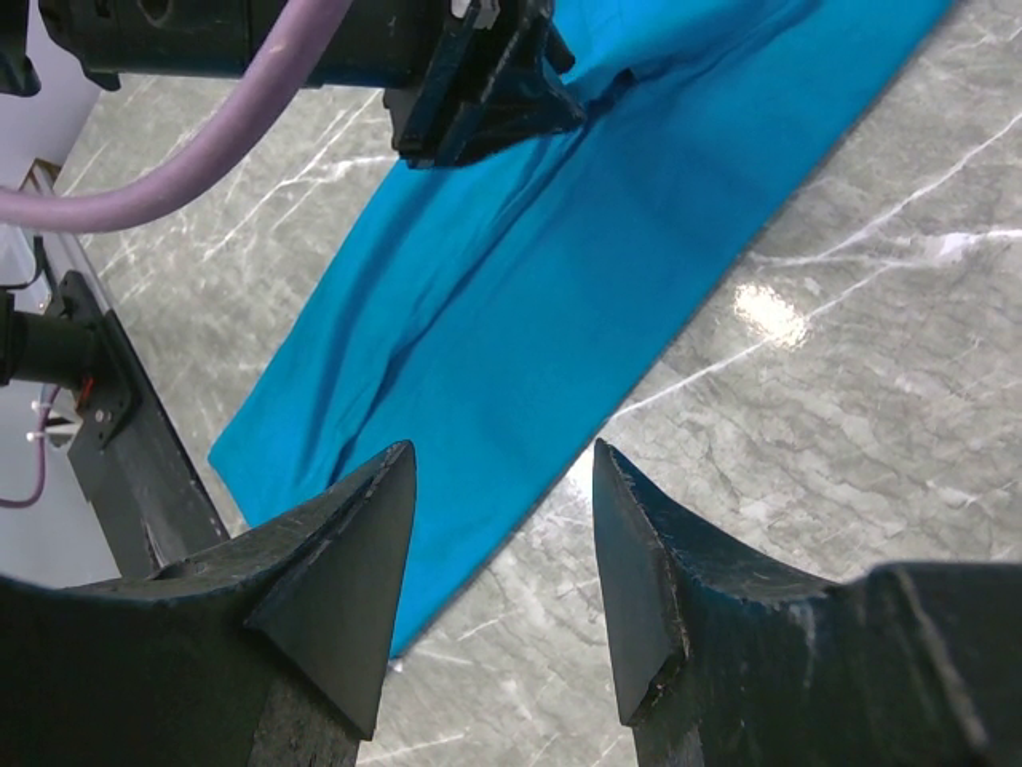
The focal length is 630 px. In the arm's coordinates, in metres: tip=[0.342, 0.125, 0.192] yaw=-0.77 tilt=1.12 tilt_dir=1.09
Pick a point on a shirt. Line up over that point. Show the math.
Shirt: pixel (527, 272)
Where the gripper would land: (700, 472)
Gap right in the picture ~ -0.094 m
Gap up in the picture ~ 0.114 m
Picture right, in the arm's axes = (cos(yaw), sin(yaw)) = (cos(-0.77), sin(-0.77)) = (0.718, -0.696)
Picture up, in the arm's axes = (-sin(yaw), cos(yaw)) = (0.696, 0.718)
Move = gap right * picture right + gap up * picture up = -0.094 * (0.718, -0.696) + 0.114 * (0.696, 0.718) = (0.012, 0.147) m
New position = tip + move = (0.342, 0.125) + (0.012, 0.147) = (0.354, 0.272) m
Length of the move = sqrt(0.012**2 + 0.147**2) = 0.147 m
Lined up to begin with (within 0.02 m)? 0.147 >= 0.02, so no
